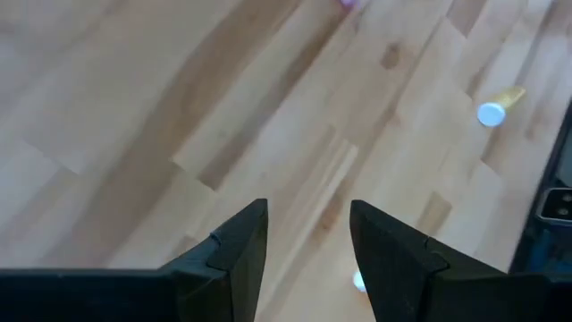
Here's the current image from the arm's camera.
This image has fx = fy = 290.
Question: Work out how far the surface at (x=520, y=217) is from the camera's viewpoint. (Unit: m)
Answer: 0.345 meters

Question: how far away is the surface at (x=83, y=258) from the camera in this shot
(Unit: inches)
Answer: 8.2 inches

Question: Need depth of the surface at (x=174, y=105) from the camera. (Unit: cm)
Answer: 23.9 centimeters

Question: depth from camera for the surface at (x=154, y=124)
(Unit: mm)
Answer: 233 millimeters

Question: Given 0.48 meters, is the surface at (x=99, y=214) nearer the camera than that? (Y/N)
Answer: Y

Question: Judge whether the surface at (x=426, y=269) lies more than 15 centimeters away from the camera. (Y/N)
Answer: N

